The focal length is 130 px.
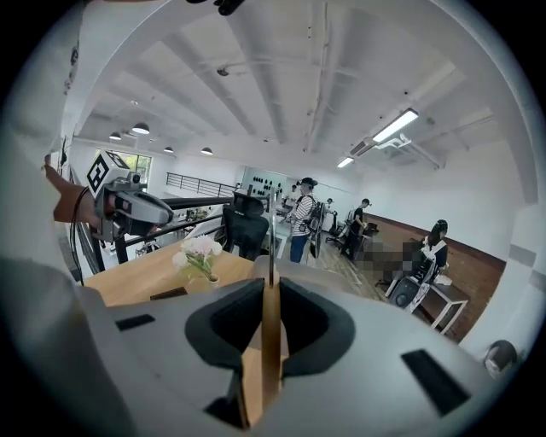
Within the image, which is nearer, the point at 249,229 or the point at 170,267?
the point at 170,267

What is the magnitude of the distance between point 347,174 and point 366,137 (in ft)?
10.068

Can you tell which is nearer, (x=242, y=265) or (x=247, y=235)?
(x=242, y=265)

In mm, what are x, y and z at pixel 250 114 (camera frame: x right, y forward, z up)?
(-780, 3812, 3577)

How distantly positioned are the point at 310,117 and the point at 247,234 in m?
3.449

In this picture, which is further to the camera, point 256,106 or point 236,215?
point 256,106

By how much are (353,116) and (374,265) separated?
3.936m

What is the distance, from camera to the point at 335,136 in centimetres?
344.2

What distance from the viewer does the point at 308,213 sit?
5.634 feet

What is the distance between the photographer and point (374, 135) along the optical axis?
6.242 ft

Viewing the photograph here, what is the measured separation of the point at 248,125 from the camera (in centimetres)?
458.2

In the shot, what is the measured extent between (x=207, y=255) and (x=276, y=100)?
4004mm

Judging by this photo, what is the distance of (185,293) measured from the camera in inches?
13.81

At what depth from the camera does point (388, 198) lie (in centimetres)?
312.0

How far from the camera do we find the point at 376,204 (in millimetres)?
3679

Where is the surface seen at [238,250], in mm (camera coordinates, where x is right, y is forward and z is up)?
(-344, 1253, -345)

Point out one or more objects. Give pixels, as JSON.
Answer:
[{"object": "hanger", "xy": [270, 342]}]

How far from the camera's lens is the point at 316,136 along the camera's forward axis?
397.8 centimetres
